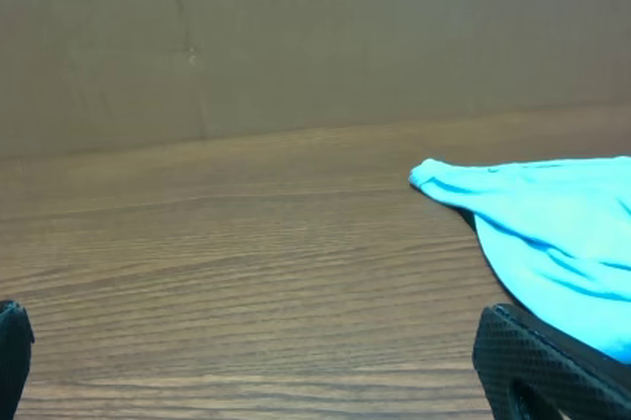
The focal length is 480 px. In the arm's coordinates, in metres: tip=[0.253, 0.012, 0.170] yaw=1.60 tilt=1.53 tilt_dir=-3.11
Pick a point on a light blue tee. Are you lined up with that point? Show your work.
Light blue tee: at (602, 229)
Where the gripper would land if it went straight down: below the image
Gap right in the image ≈ 0.247 m
Gap up in the image ≈ 0.229 m
Image right, in the arm's axes = (cos(yaw), sin(yaw)) = (cos(1.60), sin(1.60)) = (-0.029, 1.000)
Image up, in the arm's axes = (-sin(yaw), cos(yaw)) = (-1.000, -0.029)
Move = gap right × image right + gap up × image up = 0.247 × (-0.029, 1.000) + 0.229 × (-1.000, -0.029) = (-0.236, 0.240) m
New position = tip + move = (0.253, 0.012) + (-0.236, 0.240) = (0.017, 0.252) m
Distance to move = √((-0.236)² + 0.240²) = 0.337 m
Lined up (within 0.02 m)? 0.337 ≥ 0.02, so no
